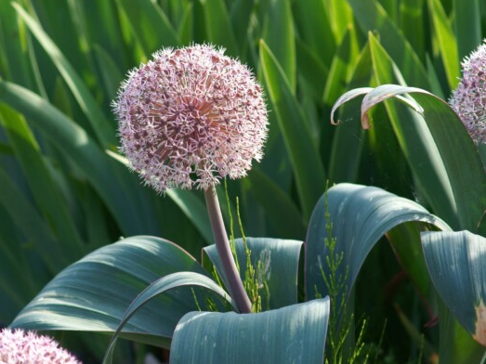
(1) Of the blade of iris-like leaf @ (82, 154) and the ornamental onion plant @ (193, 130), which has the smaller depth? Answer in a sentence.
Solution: Between the blade of iris-like leaf @ (82, 154) and the ornamental onion plant @ (193, 130), the one that comes first in depth is the ornamental onion plant.
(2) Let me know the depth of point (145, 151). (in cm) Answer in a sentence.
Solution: The z-distance from the camera to point (145, 151) is 67.5 cm.
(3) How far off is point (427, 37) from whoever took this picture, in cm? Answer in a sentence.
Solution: Point (427, 37) lies at roughly 103.7 cm from the camera.
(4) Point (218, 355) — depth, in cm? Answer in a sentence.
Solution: From the lens, point (218, 355) is about 63.8 cm away.
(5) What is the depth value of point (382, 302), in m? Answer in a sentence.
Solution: Point (382, 302) is at a depth of 0.962 m.
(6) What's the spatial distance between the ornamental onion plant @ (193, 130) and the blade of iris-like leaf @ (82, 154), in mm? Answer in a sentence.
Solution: The Euclidean distance from the ornamental onion plant @ (193, 130) to the blade of iris-like leaf @ (82, 154) measures 317 mm.
